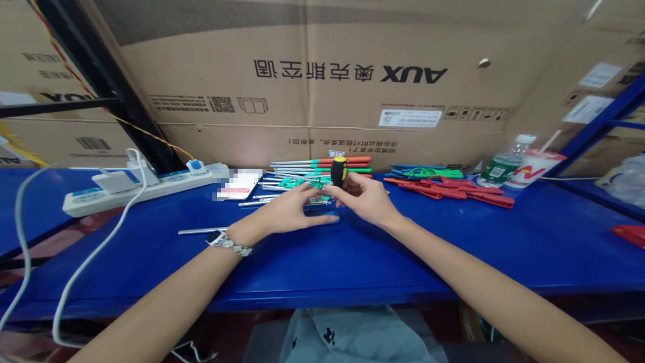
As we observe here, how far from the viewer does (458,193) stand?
432 millimetres

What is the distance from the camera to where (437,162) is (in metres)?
0.542

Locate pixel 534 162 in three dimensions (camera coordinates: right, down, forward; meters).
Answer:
(0.543, -0.063, 0.446)

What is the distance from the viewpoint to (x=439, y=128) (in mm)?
457

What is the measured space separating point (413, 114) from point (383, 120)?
7.0 centimetres

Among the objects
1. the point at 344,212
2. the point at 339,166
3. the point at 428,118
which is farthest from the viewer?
the point at 428,118

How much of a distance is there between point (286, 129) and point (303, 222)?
0.317 m

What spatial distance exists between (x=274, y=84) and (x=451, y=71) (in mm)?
361

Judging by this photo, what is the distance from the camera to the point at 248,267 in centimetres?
30.1

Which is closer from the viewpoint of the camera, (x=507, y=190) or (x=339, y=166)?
(x=339, y=166)

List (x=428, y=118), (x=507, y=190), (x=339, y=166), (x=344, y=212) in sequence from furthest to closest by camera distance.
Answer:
1. (x=507, y=190)
2. (x=428, y=118)
3. (x=344, y=212)
4. (x=339, y=166)

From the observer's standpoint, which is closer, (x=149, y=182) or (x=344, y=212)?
(x=344, y=212)

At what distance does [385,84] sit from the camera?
1.282 ft

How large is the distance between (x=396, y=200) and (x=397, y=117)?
265mm

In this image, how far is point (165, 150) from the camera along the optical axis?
526 millimetres

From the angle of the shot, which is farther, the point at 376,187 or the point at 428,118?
the point at 428,118

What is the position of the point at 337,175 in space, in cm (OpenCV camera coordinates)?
(2.5, -1.1, 28.9)

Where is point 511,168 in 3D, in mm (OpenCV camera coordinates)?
(488, -42, 453)

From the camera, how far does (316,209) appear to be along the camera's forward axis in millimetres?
407

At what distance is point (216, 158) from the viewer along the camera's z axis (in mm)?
536

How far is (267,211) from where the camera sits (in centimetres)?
28.6

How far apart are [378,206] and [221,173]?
398mm

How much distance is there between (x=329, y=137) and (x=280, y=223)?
0.321 meters
